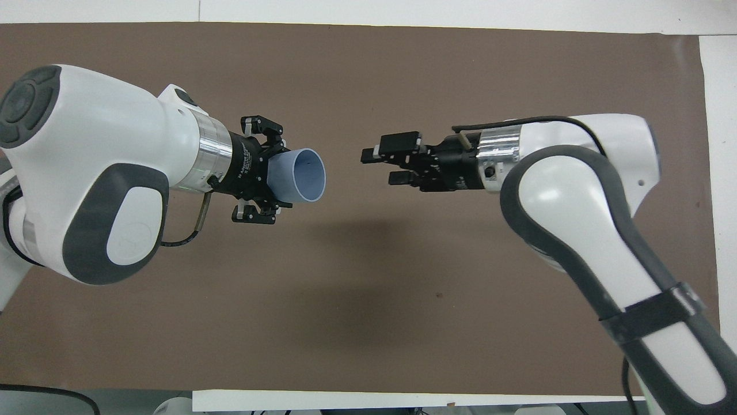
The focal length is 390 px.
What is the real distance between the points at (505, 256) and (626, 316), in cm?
55.2
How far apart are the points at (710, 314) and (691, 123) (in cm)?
41.9
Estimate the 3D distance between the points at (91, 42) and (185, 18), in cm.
21.8
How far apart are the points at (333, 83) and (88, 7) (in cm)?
58.5
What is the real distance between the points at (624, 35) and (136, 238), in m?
1.038
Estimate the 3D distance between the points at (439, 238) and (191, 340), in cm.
56.4
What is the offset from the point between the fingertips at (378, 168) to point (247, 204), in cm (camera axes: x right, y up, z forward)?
-17.3, -5.7, -9.9
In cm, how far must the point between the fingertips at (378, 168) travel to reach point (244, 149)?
22.0
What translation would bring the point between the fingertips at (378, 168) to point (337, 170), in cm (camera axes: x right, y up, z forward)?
-8.2, 2.0, 25.0
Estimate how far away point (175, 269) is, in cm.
83.6
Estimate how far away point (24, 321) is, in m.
0.821
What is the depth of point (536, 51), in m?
0.885
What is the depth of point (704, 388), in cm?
27.3
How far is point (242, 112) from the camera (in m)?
0.873
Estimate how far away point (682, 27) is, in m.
0.889
